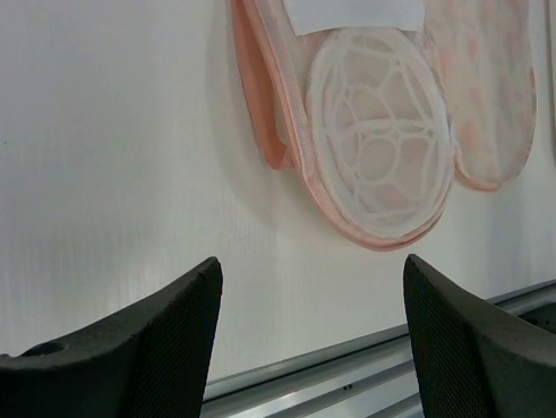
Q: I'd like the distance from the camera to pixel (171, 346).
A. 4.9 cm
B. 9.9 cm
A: B
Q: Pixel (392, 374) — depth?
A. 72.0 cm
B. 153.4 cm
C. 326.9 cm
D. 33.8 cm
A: D
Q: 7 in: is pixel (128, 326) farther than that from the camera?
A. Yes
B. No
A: B
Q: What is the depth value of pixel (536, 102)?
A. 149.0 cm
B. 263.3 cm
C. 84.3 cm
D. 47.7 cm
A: D
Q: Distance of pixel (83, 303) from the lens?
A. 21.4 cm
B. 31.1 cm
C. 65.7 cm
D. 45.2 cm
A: A
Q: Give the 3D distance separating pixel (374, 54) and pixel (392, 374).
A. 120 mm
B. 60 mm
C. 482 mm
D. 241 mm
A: D
